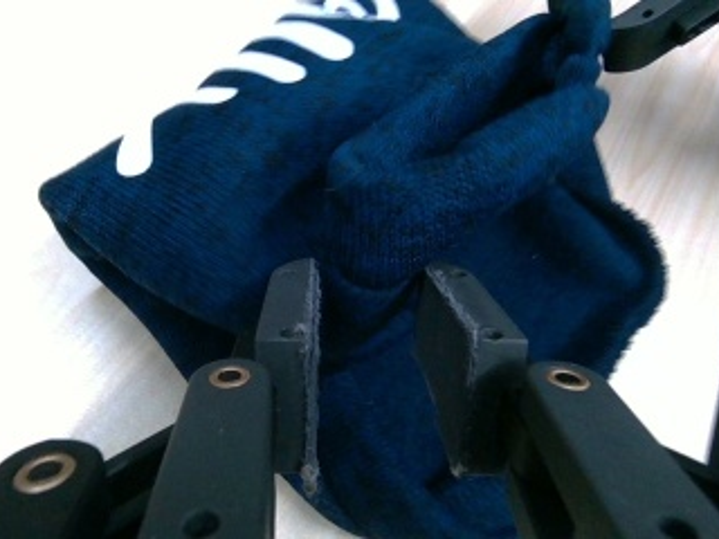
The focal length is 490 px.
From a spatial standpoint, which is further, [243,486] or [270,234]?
[270,234]

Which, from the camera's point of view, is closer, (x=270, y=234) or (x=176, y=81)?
(x=270, y=234)

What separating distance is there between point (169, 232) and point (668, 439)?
0.199 metres

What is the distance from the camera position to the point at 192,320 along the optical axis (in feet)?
0.433

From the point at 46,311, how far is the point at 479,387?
0.147m

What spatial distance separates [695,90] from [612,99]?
0.067 meters

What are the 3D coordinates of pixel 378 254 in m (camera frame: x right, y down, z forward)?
(0.004, -0.003, 0.110)

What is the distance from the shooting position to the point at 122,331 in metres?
0.161

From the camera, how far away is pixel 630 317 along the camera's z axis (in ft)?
0.673

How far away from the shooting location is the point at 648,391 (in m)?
0.205

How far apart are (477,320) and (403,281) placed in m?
0.038

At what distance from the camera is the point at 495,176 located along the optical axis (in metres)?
0.112

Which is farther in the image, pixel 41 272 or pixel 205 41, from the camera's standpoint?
pixel 205 41

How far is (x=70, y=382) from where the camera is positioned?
0.491 feet

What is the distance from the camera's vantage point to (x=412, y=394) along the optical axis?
0.567 feet

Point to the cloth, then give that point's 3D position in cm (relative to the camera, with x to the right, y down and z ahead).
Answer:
(434, 169), at (1.7, -2.2, 11.1)

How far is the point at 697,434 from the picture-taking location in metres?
0.202

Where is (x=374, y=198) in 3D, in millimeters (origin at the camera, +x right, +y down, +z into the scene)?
(3, -15, 104)
